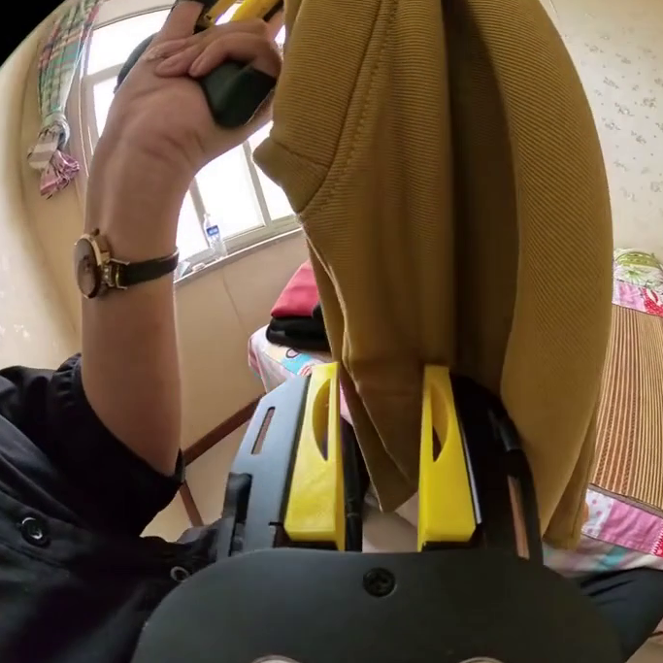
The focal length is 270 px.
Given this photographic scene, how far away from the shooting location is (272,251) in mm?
1589

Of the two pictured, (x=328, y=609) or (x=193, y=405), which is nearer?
(x=328, y=609)

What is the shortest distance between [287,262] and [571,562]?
177.0 cm

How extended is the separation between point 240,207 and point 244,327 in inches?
30.16

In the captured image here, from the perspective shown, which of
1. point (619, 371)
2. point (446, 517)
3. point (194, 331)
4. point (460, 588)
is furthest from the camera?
point (194, 331)

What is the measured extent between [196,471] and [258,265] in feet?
4.232

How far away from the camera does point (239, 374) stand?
162.1 cm

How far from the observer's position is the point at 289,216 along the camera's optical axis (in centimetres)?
177.8

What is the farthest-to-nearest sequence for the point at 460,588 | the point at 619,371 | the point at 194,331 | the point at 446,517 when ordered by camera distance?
the point at 194,331, the point at 619,371, the point at 446,517, the point at 460,588

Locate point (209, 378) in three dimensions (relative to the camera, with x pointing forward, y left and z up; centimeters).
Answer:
(152.2, 72.8, -25.3)

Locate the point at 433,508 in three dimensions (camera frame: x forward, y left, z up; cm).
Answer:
(5.5, -2.5, -4.4)

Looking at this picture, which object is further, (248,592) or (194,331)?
(194,331)

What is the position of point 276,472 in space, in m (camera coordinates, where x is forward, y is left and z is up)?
(0.071, 0.017, -0.039)

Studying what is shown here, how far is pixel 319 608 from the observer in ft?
0.110

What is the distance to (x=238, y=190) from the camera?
1601 mm

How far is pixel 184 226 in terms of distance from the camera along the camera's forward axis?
1.456 metres

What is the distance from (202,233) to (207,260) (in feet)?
0.606

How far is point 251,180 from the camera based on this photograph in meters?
1.616

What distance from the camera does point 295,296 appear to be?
89.1 centimetres

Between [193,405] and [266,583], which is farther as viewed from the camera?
[193,405]

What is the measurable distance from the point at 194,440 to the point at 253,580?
181.2 centimetres

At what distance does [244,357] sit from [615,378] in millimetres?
1713

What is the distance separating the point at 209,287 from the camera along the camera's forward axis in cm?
144.2
